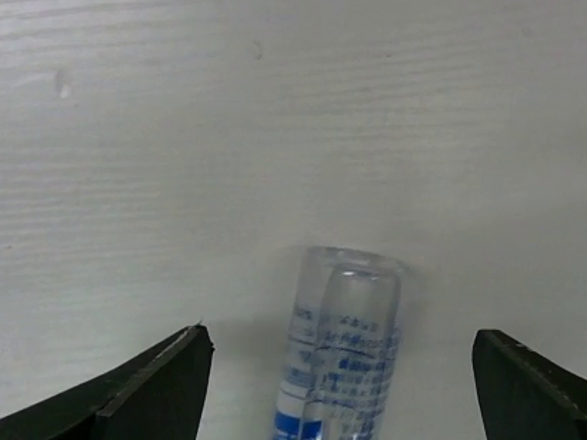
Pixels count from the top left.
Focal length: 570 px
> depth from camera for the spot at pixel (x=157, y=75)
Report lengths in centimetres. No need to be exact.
~16 cm
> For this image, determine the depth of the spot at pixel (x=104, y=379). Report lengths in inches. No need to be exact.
~4 in
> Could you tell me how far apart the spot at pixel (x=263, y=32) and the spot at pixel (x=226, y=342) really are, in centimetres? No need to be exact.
~9 cm
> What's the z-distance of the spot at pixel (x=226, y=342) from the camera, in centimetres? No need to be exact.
~17 cm
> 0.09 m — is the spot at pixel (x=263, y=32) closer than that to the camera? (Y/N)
N
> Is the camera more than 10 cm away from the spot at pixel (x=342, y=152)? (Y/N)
Y
